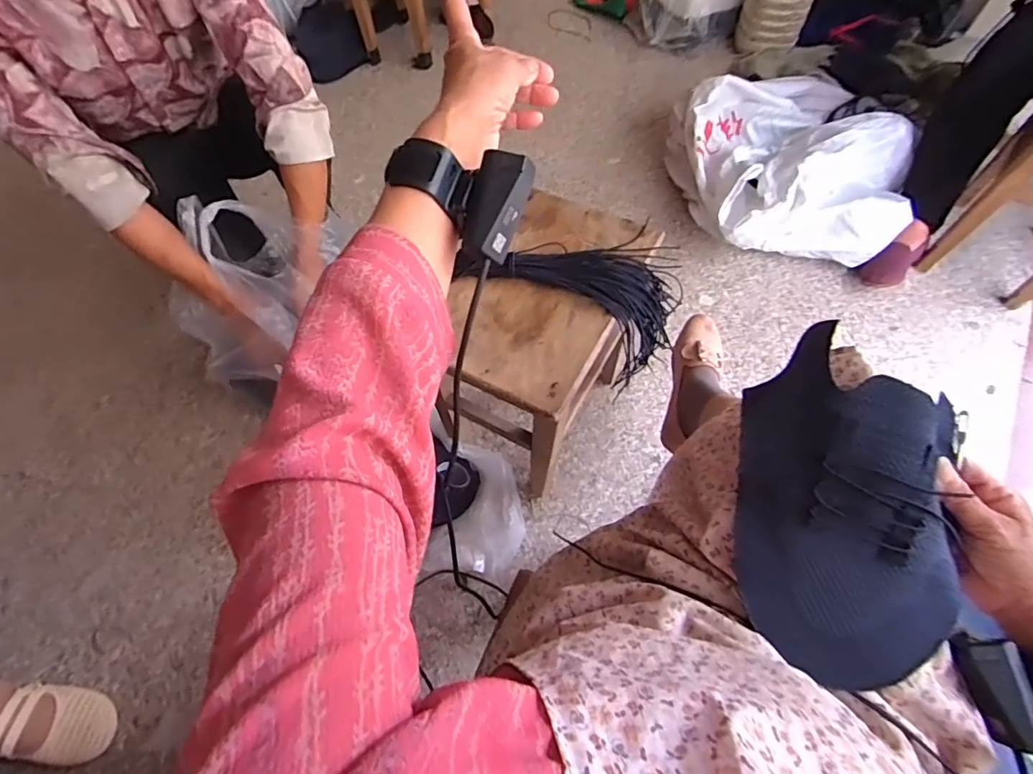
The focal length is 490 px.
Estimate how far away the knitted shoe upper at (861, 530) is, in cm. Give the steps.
Edges: (836, 321), (836, 690)
Real size ≈ 29.2 cm
Apparent size = 690 - 321 = 369 px
Distance = focal length * real size / apparent size = 490 * 29.2 / 369 = 38.8 cm
